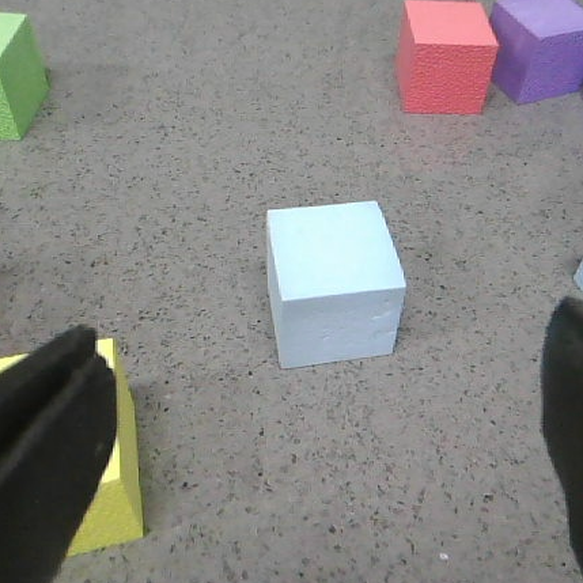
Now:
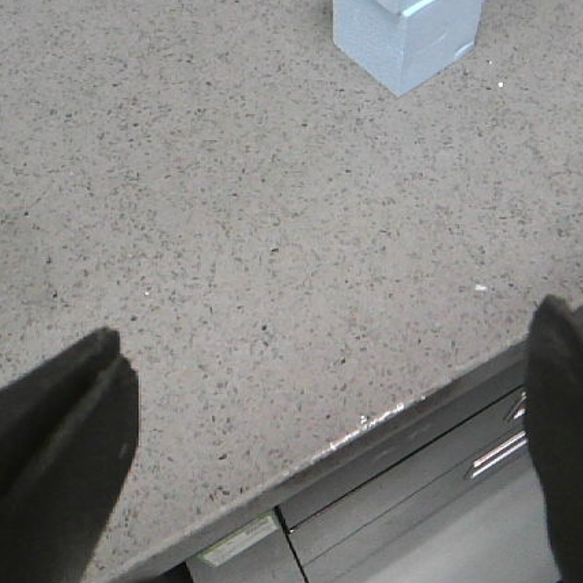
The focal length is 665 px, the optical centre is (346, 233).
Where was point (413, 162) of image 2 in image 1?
out of view
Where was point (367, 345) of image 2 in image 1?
out of view
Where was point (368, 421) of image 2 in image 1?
out of view
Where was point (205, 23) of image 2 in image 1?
[448, 226]
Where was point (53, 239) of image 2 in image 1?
[270, 410]
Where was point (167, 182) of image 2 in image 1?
[388, 382]
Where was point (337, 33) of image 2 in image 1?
[582, 272]
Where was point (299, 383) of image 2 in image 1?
out of view
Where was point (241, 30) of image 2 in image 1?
[481, 242]
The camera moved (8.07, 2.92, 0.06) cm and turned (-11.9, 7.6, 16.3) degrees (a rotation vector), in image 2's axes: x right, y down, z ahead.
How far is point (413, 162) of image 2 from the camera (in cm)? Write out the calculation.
Match in image 1: out of view, so can't triangulate
Depth by eye: about 36.0 cm
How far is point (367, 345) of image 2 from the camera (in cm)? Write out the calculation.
Match in image 1: out of view, so can't triangulate
Depth by eye: about 30.5 cm
